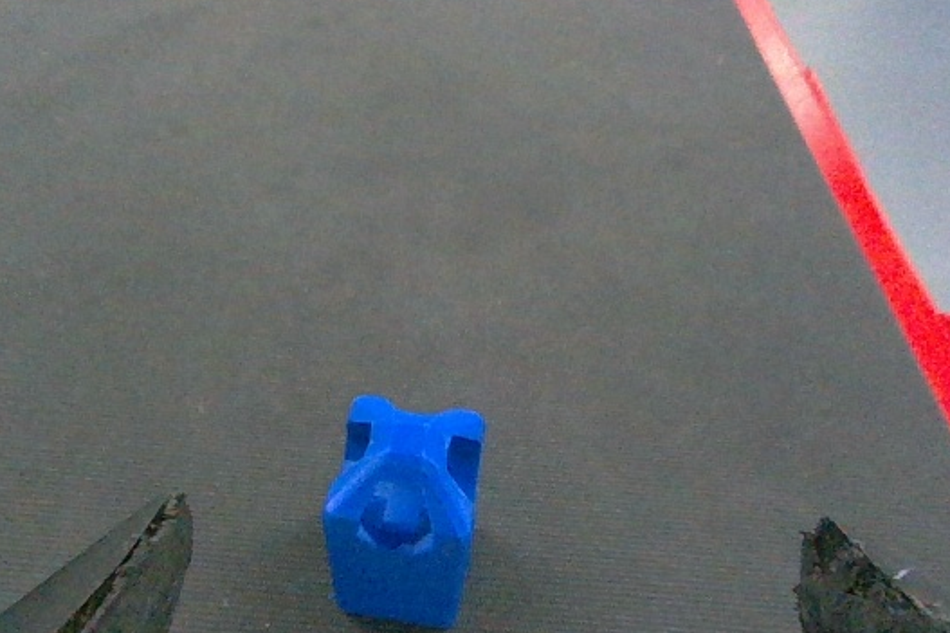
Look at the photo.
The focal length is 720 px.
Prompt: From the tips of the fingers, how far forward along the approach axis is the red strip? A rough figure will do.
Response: 178 millimetres

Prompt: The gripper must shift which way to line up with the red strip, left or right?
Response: right

